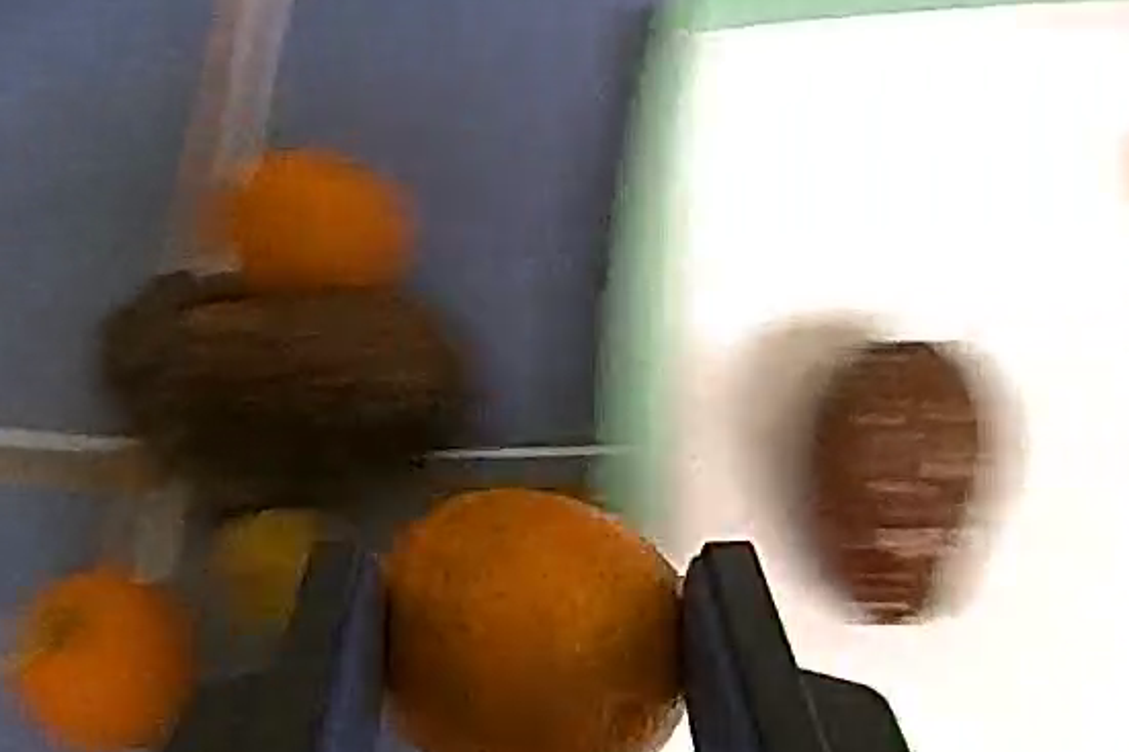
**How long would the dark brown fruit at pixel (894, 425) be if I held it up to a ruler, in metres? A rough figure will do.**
0.04 metres

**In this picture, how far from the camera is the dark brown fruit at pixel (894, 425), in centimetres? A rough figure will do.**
18 centimetres

